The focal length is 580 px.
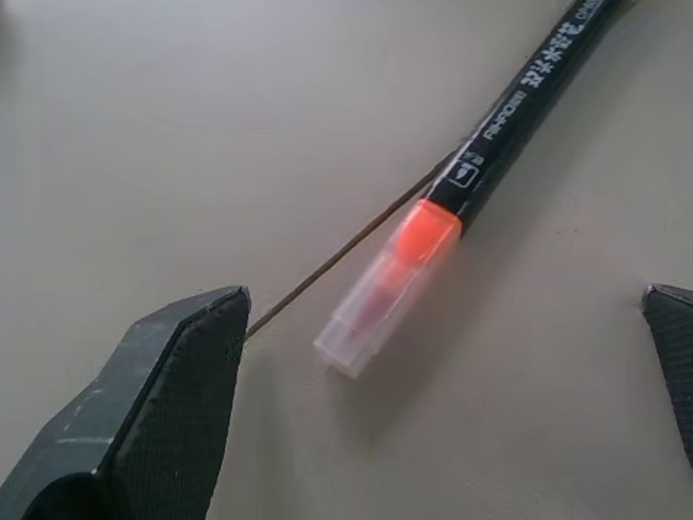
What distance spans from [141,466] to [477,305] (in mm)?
66

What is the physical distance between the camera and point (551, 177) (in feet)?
0.378

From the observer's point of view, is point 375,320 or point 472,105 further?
point 472,105

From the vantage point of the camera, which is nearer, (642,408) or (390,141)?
(642,408)

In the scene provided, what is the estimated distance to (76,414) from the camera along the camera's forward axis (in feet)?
0.209

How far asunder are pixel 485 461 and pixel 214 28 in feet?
0.404

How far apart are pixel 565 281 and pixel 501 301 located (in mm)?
13

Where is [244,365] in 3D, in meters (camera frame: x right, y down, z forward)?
(-0.019, 0.020, 0.110)

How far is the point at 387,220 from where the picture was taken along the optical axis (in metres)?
0.118

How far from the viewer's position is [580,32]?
0.388ft

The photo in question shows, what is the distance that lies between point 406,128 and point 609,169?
4.3cm

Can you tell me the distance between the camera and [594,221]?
0.359 ft

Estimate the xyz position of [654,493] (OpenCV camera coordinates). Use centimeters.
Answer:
(4.9, 3.7, 8.7)

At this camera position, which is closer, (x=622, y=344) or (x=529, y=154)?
(x=622, y=344)

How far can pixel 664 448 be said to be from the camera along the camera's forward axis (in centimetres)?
8.9

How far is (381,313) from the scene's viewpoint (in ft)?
0.336

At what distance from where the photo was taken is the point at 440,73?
0.129 metres

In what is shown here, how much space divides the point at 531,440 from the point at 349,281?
0.147 feet

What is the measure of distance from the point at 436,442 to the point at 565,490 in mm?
22

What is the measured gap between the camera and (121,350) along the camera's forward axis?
7.3 centimetres

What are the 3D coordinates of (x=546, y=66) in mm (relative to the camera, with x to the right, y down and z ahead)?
(41, -40, 116)
